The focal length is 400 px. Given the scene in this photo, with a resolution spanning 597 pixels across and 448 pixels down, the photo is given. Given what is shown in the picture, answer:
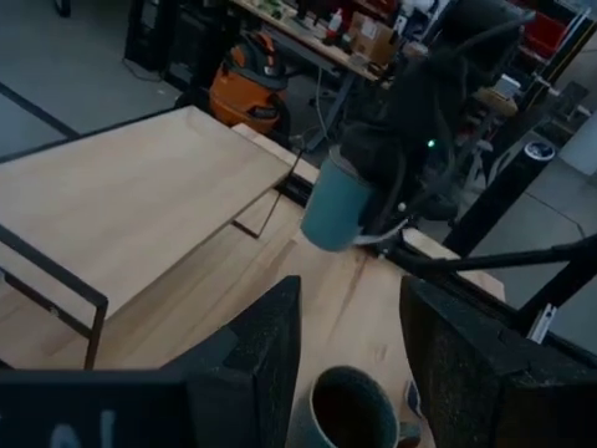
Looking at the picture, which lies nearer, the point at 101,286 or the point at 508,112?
the point at 101,286

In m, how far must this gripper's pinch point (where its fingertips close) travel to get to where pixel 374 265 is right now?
0.70

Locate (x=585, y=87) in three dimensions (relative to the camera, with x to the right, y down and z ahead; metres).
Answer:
(3.333, -1.585, 4.470)

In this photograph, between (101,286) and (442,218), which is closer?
(101,286)

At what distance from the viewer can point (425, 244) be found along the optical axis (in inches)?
36.64

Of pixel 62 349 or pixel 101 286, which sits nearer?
pixel 101 286

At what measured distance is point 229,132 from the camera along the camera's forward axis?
647 mm

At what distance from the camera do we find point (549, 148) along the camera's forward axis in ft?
5.61

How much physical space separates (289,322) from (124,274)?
1.066 ft

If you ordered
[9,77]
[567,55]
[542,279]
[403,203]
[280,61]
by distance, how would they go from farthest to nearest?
[567,55], [542,279], [280,61], [9,77], [403,203]

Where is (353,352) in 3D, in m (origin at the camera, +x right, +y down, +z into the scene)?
(0.084, 0.194, 0.601)

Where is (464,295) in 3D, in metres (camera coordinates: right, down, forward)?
(0.344, 0.148, 0.812)

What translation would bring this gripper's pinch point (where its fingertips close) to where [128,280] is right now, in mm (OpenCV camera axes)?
(-166, 30, 256)

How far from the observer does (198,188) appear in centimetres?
50.6

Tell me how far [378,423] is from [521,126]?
2.82 metres

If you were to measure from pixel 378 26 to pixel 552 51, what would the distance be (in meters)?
1.92

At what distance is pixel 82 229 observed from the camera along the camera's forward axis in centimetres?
38.7

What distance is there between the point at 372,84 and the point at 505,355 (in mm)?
2954

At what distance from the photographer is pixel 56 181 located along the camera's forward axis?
16.49 inches

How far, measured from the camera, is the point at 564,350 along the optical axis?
78.1 centimetres

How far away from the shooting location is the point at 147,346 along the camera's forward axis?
1.588ft

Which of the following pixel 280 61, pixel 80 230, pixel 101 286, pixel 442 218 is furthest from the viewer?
pixel 280 61

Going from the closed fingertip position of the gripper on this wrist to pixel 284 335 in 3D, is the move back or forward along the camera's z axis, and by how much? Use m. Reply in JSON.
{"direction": "back", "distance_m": 0.031}

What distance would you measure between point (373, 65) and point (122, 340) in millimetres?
2734

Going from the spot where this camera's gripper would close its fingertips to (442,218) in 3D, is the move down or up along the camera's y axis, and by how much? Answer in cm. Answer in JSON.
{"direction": "up", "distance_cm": 2.6}

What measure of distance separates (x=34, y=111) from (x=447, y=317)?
2530 millimetres

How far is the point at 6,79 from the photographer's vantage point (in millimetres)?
2237
